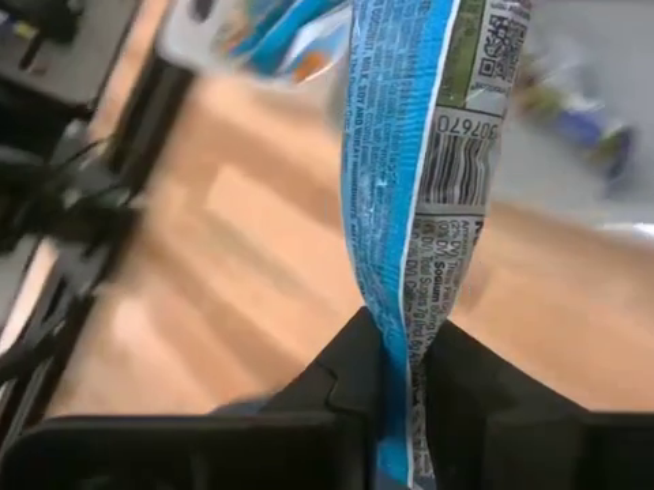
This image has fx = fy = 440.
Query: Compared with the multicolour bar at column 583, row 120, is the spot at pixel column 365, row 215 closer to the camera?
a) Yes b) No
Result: a
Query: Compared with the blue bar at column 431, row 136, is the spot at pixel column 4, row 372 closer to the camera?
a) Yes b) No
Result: b
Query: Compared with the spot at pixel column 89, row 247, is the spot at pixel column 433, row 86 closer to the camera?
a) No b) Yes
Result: b
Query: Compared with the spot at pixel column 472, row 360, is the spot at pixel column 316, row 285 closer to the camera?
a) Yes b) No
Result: b
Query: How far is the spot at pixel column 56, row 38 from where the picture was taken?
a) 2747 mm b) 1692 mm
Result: a
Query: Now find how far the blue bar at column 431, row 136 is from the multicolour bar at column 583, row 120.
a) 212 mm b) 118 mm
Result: a
